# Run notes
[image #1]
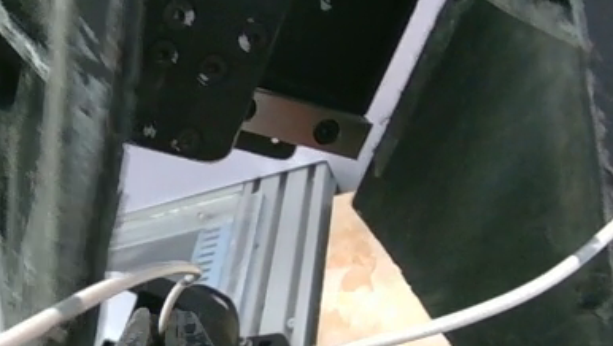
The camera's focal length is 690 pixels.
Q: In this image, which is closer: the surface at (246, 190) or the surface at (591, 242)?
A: surface at (591, 242)
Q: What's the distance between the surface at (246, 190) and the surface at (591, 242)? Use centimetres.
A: 62.0
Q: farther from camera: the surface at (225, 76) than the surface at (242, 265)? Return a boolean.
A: false
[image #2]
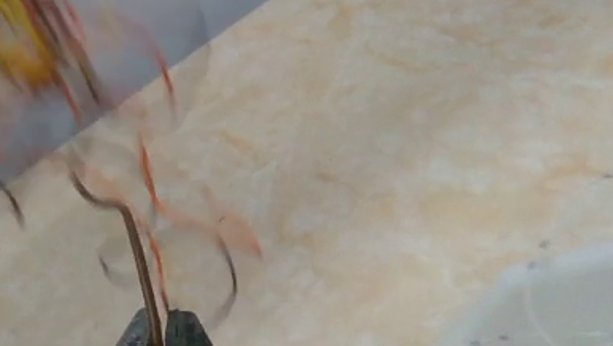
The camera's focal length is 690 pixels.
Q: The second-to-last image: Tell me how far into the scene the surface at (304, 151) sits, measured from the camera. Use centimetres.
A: 68.9
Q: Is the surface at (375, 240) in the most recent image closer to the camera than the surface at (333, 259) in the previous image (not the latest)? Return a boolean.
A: true
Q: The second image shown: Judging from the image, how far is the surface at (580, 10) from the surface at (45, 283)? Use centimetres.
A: 46.1
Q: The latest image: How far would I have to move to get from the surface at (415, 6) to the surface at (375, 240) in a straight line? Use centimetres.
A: 26.7
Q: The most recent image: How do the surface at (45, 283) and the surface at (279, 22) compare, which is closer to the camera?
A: surface at (45, 283)
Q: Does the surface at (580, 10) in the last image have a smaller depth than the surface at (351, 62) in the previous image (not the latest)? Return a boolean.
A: false
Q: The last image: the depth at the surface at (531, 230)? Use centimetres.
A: 43.4
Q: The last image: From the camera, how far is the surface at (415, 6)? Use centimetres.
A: 63.9
